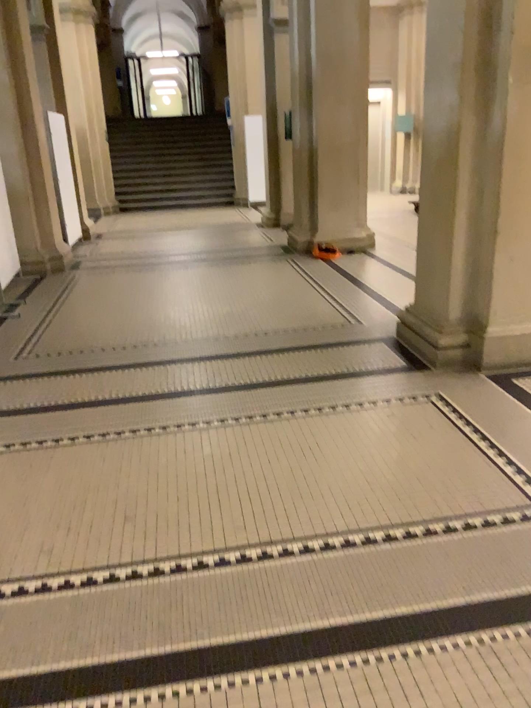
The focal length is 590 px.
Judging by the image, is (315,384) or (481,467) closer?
(481,467)

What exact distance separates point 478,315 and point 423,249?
579mm

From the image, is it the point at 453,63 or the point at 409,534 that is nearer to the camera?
the point at 409,534

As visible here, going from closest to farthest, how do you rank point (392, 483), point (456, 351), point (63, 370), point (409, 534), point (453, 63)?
1. point (409, 534)
2. point (392, 483)
3. point (453, 63)
4. point (456, 351)
5. point (63, 370)

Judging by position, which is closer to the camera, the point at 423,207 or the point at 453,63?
the point at 453,63

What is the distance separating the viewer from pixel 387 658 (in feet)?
5.75

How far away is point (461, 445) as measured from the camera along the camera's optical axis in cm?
287

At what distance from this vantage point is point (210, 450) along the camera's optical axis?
297cm

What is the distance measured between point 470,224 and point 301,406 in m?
1.50

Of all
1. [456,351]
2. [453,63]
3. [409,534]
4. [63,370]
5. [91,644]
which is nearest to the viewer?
[91,644]

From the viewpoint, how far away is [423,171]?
3744 mm

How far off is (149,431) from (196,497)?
75cm

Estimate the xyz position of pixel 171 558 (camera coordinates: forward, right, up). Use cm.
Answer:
(220, -35, -79)

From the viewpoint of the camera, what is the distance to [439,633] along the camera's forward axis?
1815 mm

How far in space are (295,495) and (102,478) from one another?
36.3 inches

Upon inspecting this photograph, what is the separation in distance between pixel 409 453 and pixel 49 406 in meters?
2.14

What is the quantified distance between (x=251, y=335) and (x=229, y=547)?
8.61 feet

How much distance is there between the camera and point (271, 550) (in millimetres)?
2209

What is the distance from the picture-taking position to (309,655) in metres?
1.78

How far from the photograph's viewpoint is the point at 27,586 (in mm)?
2082

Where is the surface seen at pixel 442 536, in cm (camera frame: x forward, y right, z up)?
(226, 68, -73)

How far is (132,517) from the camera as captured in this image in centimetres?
246

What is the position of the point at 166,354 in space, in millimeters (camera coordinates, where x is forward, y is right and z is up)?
(4410, -735, -58)
